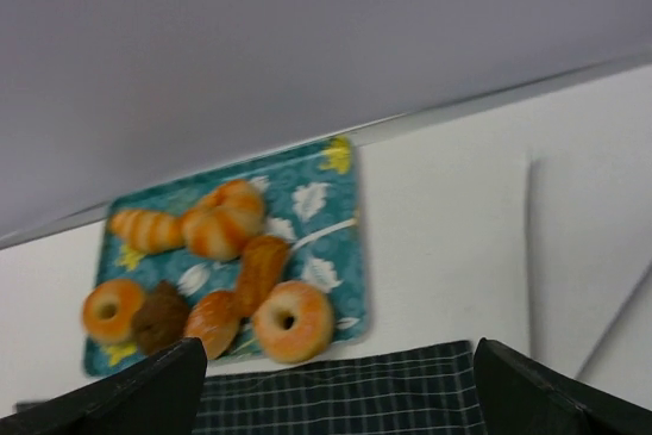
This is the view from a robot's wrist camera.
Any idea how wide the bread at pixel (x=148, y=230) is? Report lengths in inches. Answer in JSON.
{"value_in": 2.2}
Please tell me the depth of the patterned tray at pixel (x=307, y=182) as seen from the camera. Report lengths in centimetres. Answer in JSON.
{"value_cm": 58.5}
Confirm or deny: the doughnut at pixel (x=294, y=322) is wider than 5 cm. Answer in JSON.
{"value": true}
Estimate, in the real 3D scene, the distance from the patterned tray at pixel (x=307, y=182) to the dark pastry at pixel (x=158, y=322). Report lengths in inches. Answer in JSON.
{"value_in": 9.5}
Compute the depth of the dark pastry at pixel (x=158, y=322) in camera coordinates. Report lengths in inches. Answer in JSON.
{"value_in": 20.6}
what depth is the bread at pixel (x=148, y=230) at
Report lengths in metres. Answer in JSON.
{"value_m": 0.598}
